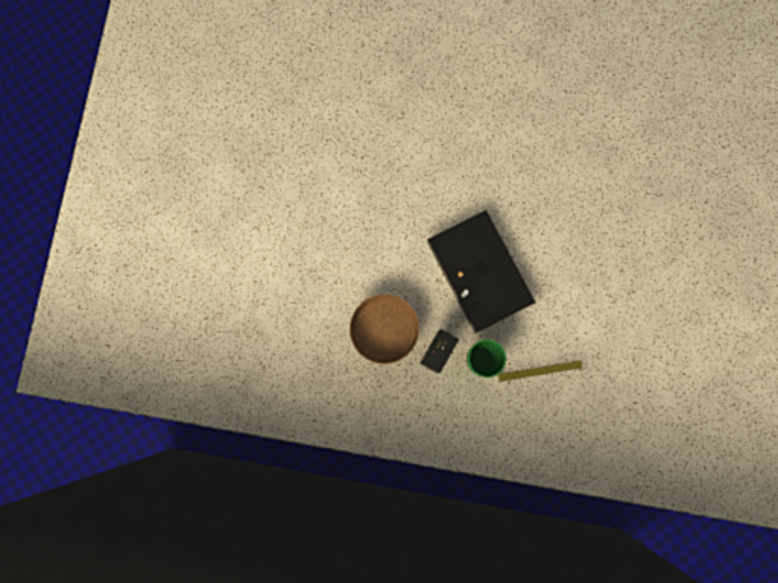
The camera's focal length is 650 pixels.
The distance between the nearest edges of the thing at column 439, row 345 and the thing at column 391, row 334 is 0.8 in.
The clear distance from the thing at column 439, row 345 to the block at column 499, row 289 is 1.4 in.
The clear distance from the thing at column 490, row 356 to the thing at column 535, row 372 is 0.5 in.
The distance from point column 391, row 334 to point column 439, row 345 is 4.6 in.
